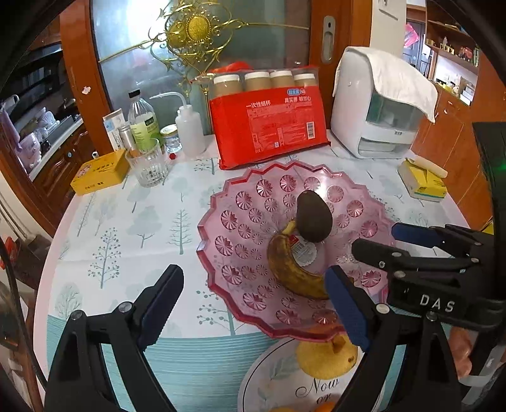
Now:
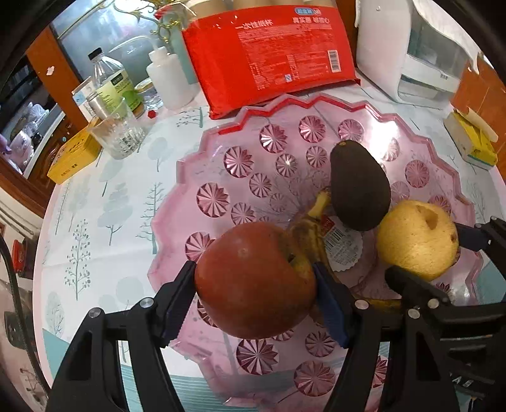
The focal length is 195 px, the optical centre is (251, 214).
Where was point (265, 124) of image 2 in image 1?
[260, 179]
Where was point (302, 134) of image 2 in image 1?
[281, 186]
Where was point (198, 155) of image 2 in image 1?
[222, 193]
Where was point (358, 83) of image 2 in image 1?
[329, 144]
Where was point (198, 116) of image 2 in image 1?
[210, 165]
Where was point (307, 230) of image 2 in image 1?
[281, 240]
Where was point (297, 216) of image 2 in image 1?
[276, 234]
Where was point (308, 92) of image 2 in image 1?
[290, 153]
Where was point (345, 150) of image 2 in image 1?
[306, 196]
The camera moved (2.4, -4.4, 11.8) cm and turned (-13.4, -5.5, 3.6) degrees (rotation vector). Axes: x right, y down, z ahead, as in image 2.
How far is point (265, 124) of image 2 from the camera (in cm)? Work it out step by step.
In image 1: (260, 179)
Lens distortion: too large to triangulate
Estimated depth ≈ 17.3 cm
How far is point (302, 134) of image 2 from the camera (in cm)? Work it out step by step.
In image 1: (281, 186)
Lens distortion: too large to triangulate
Estimated depth ≈ 18.2 cm
